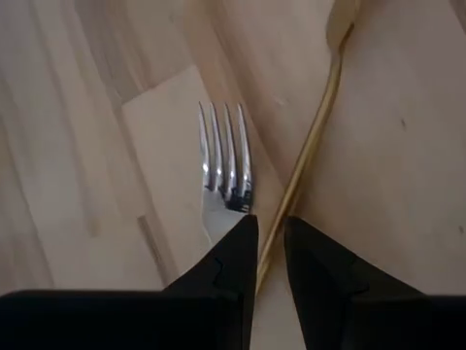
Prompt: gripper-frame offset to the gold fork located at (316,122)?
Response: 1.6 cm right / 3.4 cm up / 2.4 cm forward

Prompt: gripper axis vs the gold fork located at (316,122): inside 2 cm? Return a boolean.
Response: False

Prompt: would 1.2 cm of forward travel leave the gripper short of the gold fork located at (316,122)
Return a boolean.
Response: True

